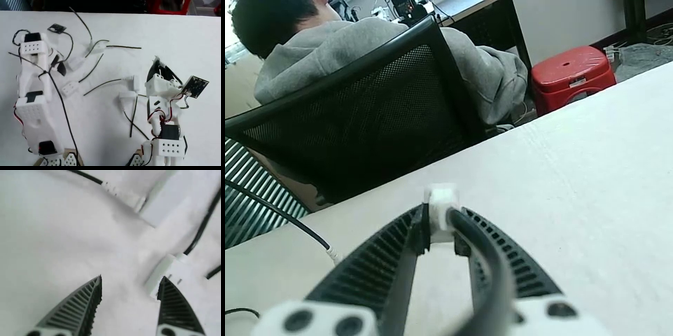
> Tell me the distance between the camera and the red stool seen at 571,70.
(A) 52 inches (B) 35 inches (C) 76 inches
B
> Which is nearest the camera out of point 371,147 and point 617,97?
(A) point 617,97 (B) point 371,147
A
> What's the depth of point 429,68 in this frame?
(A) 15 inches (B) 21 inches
B
